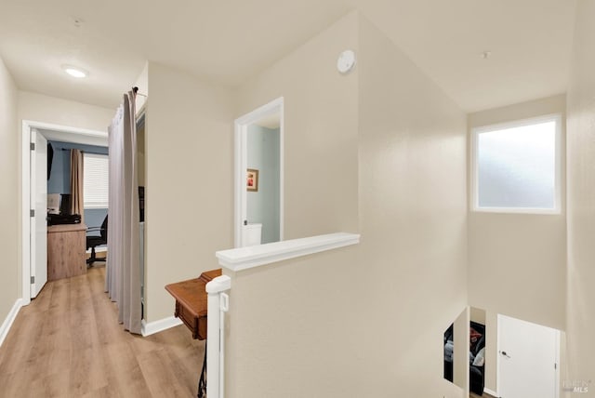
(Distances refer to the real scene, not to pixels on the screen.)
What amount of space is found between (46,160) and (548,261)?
23.0 ft

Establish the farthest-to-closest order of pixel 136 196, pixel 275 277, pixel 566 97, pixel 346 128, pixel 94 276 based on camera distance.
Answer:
pixel 94 276, pixel 566 97, pixel 136 196, pixel 346 128, pixel 275 277

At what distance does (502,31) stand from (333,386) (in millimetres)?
2768

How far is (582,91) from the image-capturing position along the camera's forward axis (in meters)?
1.52

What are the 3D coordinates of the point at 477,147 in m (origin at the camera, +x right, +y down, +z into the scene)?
(2.62, -0.75, 3.71)

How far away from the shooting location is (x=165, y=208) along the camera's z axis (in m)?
2.42

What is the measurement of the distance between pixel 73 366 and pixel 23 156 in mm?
2596

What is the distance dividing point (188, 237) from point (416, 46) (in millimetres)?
2718

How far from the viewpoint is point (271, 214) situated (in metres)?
4.58

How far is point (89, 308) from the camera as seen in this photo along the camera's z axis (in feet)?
9.59

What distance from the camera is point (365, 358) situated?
179cm

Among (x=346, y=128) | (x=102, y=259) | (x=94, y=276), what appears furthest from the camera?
(x=102, y=259)

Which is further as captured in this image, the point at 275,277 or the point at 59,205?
the point at 59,205

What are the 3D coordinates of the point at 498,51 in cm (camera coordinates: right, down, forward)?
(174, -127, 219)

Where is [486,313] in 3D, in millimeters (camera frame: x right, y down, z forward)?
(3082, 1870, 4141)

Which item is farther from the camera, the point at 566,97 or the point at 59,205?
the point at 59,205

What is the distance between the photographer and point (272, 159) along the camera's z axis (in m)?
4.63

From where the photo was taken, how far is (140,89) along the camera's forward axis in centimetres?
259

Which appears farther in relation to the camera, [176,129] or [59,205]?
[59,205]

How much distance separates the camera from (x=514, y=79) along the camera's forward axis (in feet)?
8.81

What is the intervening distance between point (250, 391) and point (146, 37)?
99.1 inches

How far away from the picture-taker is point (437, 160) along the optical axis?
9.32ft

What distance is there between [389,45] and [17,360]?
382 centimetres
